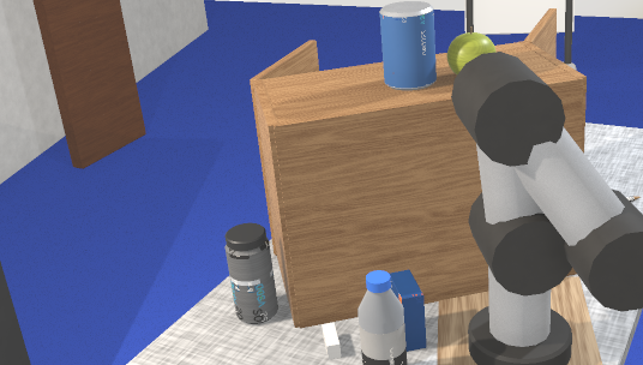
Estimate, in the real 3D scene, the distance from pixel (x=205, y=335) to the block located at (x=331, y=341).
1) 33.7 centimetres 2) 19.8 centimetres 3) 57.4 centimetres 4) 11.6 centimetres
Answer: 2) 19.8 centimetres
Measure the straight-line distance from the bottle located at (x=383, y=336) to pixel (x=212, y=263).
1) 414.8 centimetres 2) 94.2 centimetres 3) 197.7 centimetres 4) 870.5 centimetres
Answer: 3) 197.7 centimetres
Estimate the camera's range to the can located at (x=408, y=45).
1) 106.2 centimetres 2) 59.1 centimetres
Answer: 1) 106.2 centimetres
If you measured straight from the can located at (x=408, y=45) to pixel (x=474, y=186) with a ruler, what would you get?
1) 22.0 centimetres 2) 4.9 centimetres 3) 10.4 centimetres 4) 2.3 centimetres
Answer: 1) 22.0 centimetres
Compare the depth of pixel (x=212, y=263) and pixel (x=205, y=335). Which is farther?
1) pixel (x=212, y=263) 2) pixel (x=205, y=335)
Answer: 1) pixel (x=212, y=263)
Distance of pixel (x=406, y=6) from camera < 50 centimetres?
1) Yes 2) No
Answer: 2) No
